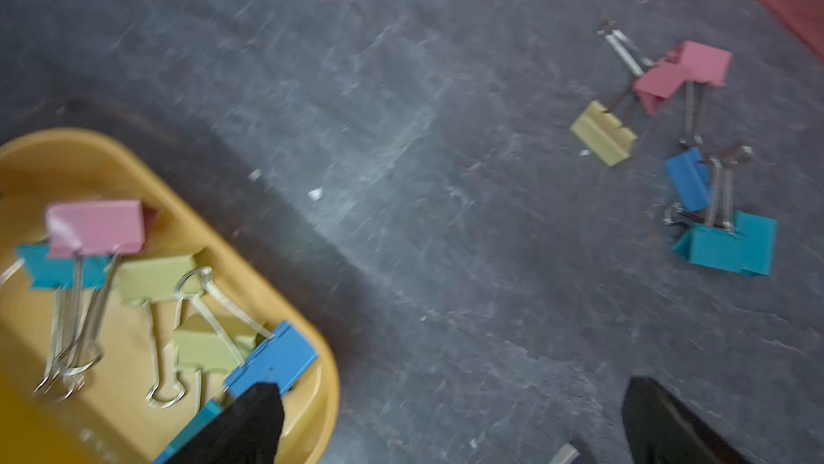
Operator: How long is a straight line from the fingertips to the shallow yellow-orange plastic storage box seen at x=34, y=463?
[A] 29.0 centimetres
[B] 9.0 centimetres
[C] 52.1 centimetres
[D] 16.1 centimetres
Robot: A
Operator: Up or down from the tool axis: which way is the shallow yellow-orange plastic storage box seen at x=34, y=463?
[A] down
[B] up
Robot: A
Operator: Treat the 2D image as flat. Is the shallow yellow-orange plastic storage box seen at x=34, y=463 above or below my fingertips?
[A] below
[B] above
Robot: A
